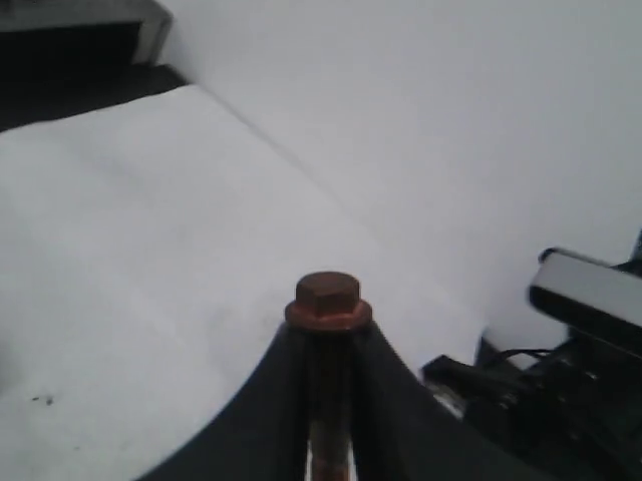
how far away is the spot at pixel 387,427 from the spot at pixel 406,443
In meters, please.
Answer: About 0.005 m
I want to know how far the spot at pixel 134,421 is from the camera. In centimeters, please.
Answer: About 38.9 cm
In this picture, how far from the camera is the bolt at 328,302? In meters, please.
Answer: About 0.104 m
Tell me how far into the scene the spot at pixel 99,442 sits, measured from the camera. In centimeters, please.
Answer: About 36.5 cm
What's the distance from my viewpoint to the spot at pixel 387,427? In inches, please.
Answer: About 2.9 in
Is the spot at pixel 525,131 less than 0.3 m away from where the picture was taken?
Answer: No
